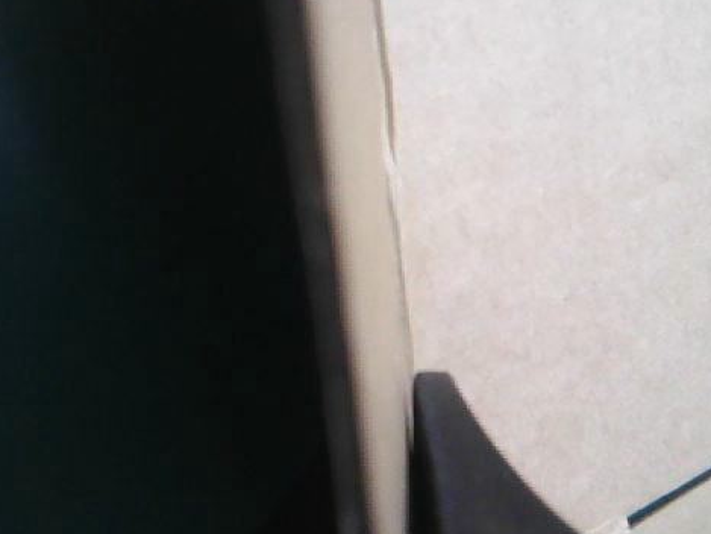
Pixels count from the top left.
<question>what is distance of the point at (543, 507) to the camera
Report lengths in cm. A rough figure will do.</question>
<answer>8 cm</answer>
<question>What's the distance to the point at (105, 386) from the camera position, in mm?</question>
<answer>126 mm</answer>
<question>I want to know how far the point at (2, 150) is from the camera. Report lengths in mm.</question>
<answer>108 mm</answer>
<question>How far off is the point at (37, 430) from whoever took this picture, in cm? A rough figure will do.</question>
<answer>12 cm</answer>
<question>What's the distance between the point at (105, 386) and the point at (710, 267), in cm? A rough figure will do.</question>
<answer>15 cm</answer>
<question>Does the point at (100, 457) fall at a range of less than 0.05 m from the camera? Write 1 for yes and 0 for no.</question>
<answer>0</answer>
